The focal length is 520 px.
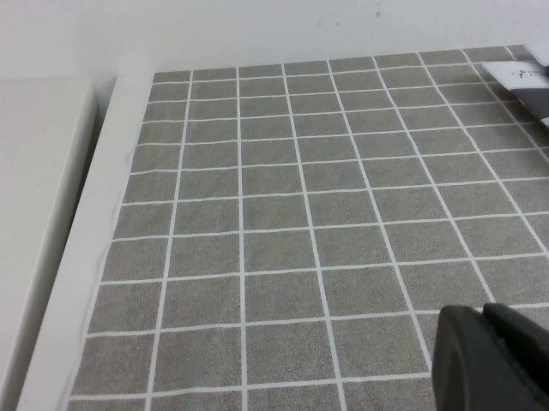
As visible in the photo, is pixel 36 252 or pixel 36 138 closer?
pixel 36 252

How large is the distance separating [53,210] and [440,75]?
0.413 metres

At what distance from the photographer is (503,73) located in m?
0.530

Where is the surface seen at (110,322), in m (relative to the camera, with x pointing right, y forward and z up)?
(-0.101, 0.326, -0.070)

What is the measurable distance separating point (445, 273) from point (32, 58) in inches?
19.66

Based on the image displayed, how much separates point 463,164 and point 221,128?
0.736 feet

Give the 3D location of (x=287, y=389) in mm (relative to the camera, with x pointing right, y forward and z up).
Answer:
(9, 282, -97)

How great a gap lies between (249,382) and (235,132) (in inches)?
10.74

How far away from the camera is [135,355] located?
305 mm

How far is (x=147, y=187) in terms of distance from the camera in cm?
43.6

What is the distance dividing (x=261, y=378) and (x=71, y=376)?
0.109 meters

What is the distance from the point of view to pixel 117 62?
0.594 meters

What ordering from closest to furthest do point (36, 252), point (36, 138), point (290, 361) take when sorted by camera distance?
point (290, 361), point (36, 252), point (36, 138)

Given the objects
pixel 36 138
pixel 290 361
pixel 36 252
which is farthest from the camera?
pixel 36 138

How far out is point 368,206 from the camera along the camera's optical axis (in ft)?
1.313

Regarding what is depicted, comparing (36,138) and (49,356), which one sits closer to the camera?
(49,356)

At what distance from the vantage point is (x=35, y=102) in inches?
22.27

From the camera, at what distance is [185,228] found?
392 mm

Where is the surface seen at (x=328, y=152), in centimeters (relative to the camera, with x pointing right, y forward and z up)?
(5.2, 46.3, 5.3)

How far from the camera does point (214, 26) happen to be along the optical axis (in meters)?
0.570

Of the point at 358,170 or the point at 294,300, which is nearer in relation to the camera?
the point at 294,300

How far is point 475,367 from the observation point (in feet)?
0.274

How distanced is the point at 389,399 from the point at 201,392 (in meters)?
0.101
